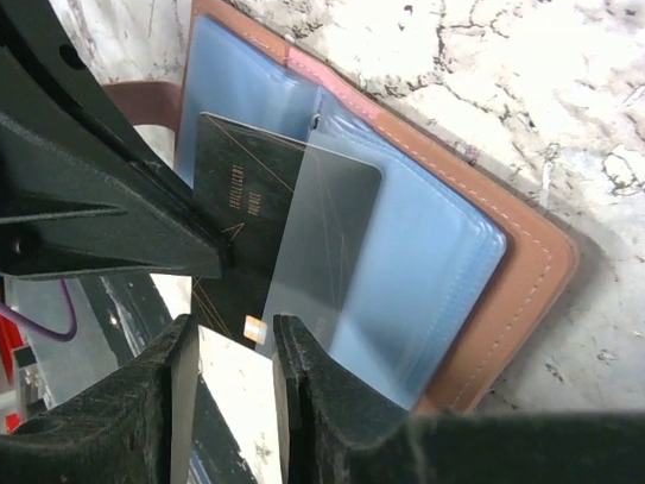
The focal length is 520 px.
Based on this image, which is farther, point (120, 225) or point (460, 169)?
point (120, 225)

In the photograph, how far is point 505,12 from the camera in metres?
0.112

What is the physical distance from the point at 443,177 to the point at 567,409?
59 mm

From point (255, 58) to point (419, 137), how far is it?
63 millimetres

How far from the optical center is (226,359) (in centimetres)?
24.3

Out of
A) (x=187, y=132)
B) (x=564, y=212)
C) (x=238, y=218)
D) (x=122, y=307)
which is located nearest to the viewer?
(x=564, y=212)

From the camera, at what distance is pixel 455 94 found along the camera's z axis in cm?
12.4

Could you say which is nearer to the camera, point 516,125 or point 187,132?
point 516,125

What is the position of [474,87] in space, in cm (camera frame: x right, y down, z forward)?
(3.3, -3.4, 12.0)

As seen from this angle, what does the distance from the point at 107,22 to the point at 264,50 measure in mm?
149

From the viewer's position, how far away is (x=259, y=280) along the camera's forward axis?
0.548ft

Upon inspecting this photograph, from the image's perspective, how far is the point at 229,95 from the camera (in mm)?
173

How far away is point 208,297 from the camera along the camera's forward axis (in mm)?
179

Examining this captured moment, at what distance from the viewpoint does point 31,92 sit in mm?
137

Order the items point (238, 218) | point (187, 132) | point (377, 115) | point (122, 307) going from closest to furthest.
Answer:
point (377, 115), point (238, 218), point (187, 132), point (122, 307)

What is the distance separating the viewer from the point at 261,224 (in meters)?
0.156

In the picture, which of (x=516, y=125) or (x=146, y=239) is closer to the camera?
(x=516, y=125)

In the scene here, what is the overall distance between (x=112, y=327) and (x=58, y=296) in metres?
0.176

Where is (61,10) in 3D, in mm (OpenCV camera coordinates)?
(-166, -148, 312)

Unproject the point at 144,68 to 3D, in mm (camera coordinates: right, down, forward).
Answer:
(-86, -84, 241)

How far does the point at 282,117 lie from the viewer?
15.8 cm

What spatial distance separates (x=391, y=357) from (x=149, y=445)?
8.5 centimetres
